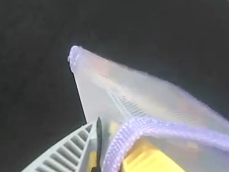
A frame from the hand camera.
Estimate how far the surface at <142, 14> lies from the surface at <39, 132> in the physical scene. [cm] 18 cm.
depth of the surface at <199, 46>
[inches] 14 in.
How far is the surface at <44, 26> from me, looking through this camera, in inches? 12 in.
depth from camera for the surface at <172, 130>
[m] 0.12 m.
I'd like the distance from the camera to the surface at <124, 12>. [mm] 335 mm.
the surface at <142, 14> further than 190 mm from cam Yes.
